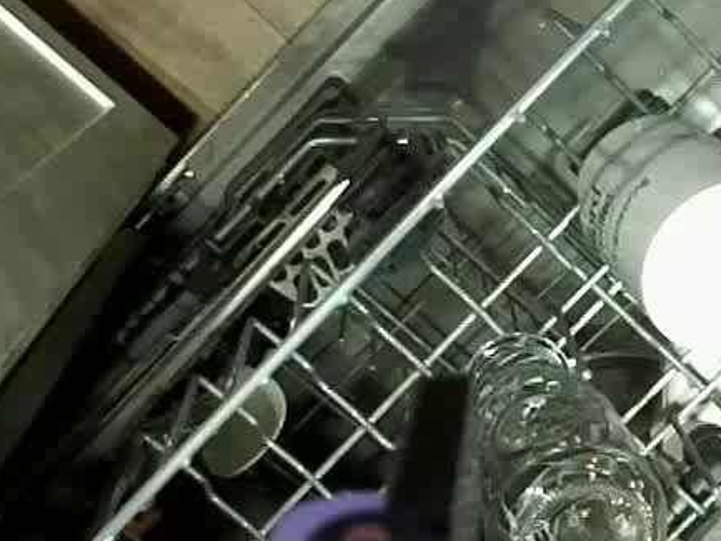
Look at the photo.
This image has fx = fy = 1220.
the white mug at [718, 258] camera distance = 50.6 centimeters
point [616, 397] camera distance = 66.0 centimeters
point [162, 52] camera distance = 117.0 centimeters
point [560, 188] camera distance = 97.9 centimeters
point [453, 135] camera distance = 84.3 centimeters
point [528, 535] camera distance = 48.1 centimeters
